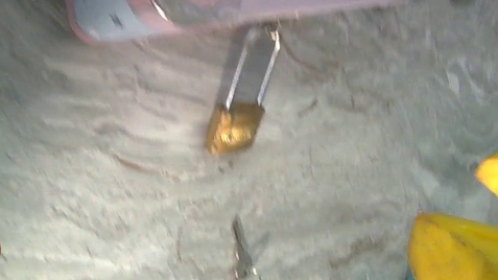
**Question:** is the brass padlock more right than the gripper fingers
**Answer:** yes

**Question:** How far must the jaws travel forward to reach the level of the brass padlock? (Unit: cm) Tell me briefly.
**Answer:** 11.6 centimetres ahead.

